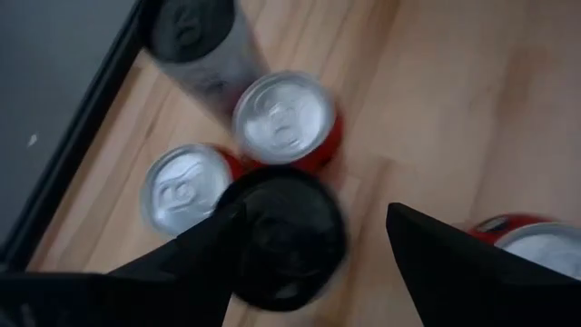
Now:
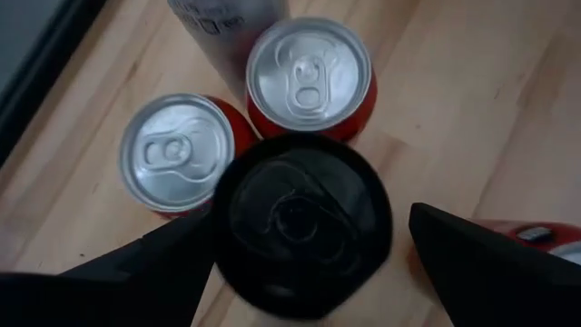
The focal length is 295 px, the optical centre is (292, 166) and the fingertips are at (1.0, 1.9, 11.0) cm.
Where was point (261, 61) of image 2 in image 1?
[245, 112]
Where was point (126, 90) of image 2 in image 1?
[144, 147]
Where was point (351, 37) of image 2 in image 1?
[311, 84]
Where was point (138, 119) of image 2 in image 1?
[154, 170]
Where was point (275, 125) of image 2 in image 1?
[261, 160]
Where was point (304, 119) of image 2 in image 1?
[283, 152]
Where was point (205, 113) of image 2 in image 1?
[205, 159]
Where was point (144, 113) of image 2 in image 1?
[159, 165]
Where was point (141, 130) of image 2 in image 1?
[157, 179]
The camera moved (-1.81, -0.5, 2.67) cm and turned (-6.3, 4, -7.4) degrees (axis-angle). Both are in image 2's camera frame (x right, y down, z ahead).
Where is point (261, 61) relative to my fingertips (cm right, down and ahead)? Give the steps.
In image 1: (245, 112)
Lens distortion: small
Without the rotation = (245, 112) rotated by (6.3, -4, 7.4) degrees = (232, 69)
Disparity in x = 232 - 261 = -29 px
Pixels from centre = 232 - 292 = -60 px
Depth = (focal length × move right - pixels from centre × move ahead) / disparity = (295 × (-1.81) - (-60) × 2.67) / (-29) = (-533.95 - (-160.2)) / (-29) = -373.75 / (-29) = 12.9 cm
Right of the camera = (x - centre x) × depth / focal length = (261 - 292) × 12.9 / 295 = -1.4 cm
Down from the camera = (y - centre y) × depth / focal length = (61 - 166) × 12.9 / 295 = -4.6 cm
From the fingertips = (right, down, depth) - fingertips = (-1.4, -4.6, 12.9) - (1.0, 1.9, 11.0) = (-2.4, -6.5, 1.9) cm
Would the fingertips close on that exact spot? no
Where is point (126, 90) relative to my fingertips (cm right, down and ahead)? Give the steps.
In image 1: (144, 147)
Lens distortion: small
Without the rotation = (144, 147) rotated by (6.3, -4, 7.4) degrees = (121, 91)
Disparity in x = 121 - 126 = -5 px, too small to triangulate
Depth ≈ 26.7 cm
Right of the camera ≈ -15.2 cm
Down from the camera ≈ -6.9 cm
From the fingertips = (right, down, depth) - fingertips = (-15.2, -6.9, 26.7) - (1.0, 1.9, 11.0) = (-16.2, -8.8, 15.7) cm
Would the fingertips close on that exact spot? no
